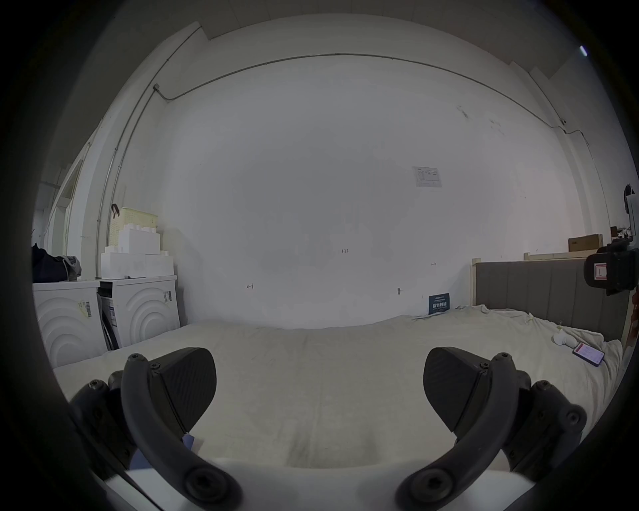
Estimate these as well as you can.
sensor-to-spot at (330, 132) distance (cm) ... 123.8
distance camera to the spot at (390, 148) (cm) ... 120.0
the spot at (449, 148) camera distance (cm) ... 116.5
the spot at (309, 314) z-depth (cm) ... 117.8
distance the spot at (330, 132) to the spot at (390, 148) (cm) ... 46.9
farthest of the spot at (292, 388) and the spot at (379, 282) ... spot at (379, 282)
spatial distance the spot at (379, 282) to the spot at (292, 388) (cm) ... 86.3
